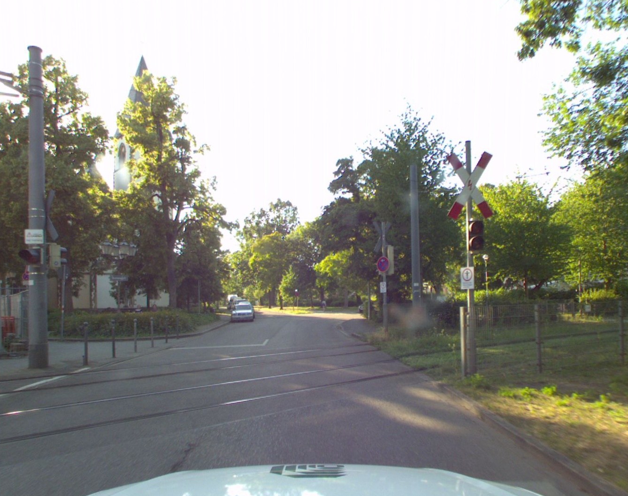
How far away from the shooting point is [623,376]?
751 cm

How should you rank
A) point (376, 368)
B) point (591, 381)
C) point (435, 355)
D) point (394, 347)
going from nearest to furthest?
point (591, 381), point (376, 368), point (435, 355), point (394, 347)

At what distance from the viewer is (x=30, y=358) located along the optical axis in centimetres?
1234

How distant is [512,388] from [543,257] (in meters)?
22.5

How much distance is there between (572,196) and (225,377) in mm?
31520

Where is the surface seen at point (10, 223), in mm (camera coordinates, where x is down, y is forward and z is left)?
(-1285, 24642, 16704)

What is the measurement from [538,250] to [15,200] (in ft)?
99.3

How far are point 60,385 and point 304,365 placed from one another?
4840mm

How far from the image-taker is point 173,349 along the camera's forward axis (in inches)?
574

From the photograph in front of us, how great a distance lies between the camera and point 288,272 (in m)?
77.1

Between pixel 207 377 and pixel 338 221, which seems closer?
pixel 207 377

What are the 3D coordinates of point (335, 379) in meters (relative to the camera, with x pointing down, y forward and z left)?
(2.41, 8.18, -0.38)

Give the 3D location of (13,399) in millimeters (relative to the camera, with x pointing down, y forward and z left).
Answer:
(2311, 6643, 4629)

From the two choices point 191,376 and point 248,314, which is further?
point 248,314

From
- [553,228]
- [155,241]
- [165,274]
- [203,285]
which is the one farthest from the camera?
[203,285]

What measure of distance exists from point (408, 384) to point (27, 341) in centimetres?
1253

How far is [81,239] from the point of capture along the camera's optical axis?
80.2 feet

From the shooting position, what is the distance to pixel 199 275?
37426 millimetres

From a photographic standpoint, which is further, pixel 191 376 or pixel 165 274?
pixel 165 274

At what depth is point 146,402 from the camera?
6.50 metres

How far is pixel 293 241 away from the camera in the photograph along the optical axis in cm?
7701

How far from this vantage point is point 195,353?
13024mm

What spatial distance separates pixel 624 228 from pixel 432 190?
7.97 metres
